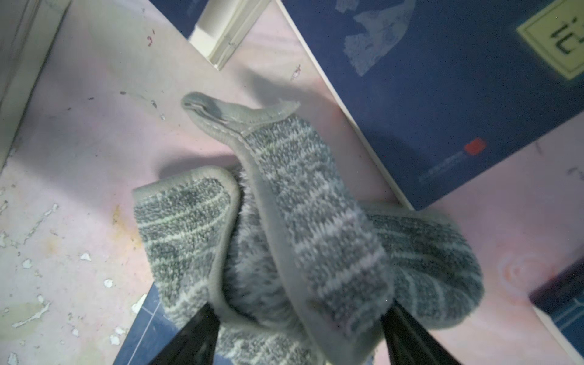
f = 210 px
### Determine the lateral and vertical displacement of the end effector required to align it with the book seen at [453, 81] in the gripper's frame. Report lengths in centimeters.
Right: 8.0 centimeters, up: 8.6 centimeters.

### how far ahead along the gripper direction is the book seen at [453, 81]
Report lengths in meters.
Approx. 0.052 meters.

